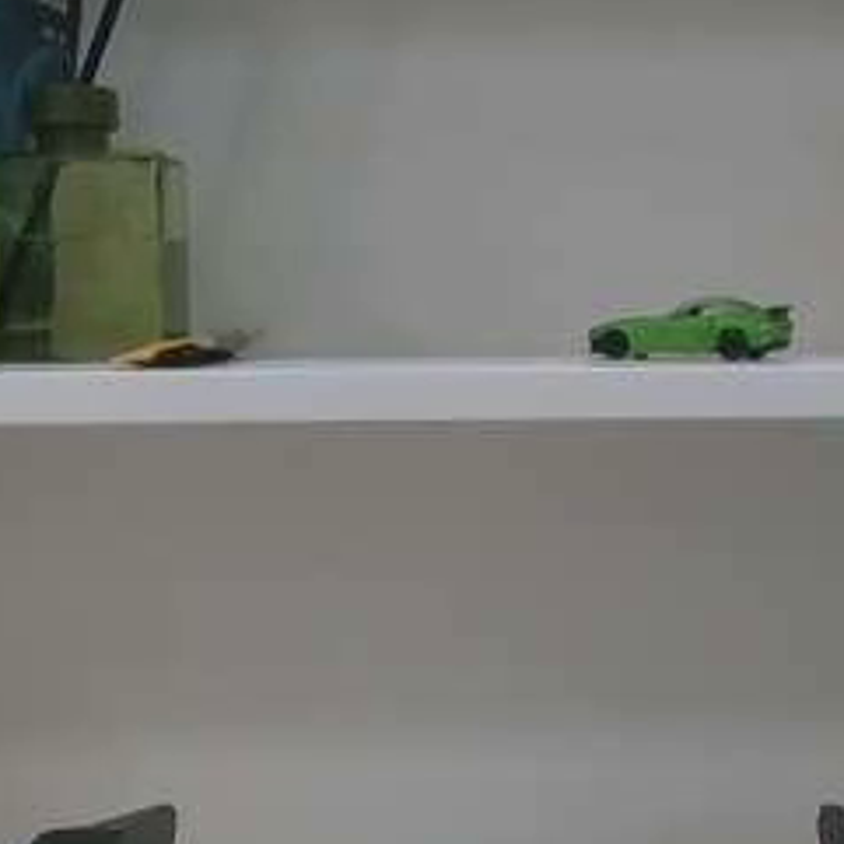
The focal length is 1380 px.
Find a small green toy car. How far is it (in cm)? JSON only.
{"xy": [740, 330], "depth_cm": 53.7}
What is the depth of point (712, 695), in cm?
74.6
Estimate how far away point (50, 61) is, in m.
0.663
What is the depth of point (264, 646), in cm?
73.9
